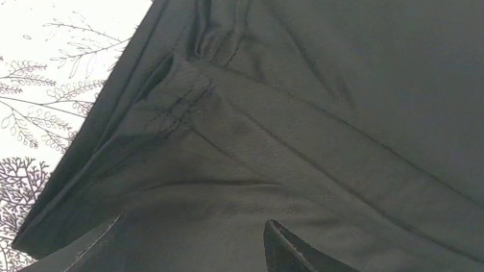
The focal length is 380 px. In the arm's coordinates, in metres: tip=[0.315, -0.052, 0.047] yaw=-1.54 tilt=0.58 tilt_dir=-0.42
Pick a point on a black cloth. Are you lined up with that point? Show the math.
Black cloth: pixel (317, 91)
Going straight down, the gripper lands at: (174, 196)
Error right in the picture ≈ 0.067 m
Error up in the picture ≈ 0.047 m
Picture right, in the arm's axes = (cos(yaw), sin(yaw)) = (cos(-1.54), sin(-1.54)) = (0.031, -1.000)
Picture up, in the arm's axes = (-sin(yaw), cos(yaw)) = (1.000, 0.031)
Move = error right × picture right + error up × picture up = 0.067 × (0.031, -1.000) + 0.047 × (1.000, 0.031) = (0.049, -0.066) m
Target = tip + move = (0.315, -0.052) + (0.049, -0.066) = (0.364, -0.118) m
Length of the move = √(0.049² + (-0.066)²) = 0.082 m
Lined up (within 0.02 m)? 0.082 ≥ 0.02, so no
